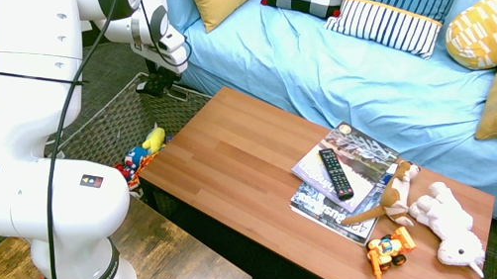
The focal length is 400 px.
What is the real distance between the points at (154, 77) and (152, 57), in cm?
10.2
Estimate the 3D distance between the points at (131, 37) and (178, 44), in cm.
15.8
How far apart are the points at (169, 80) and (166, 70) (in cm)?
4.8
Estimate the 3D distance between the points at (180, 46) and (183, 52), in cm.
1.9
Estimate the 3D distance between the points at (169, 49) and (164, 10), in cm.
12.1
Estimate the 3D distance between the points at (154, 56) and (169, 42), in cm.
10.3
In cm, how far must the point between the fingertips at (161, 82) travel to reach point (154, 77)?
2.7
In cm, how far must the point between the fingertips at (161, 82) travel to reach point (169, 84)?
3.7
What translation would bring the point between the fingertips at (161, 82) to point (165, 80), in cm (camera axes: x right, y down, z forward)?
2.1, -0.2, -4.1
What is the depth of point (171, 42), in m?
1.12
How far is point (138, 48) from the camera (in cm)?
122.5
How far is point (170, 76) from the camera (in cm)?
125.2
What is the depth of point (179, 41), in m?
1.14
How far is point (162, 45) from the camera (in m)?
1.12
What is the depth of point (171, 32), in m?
1.14
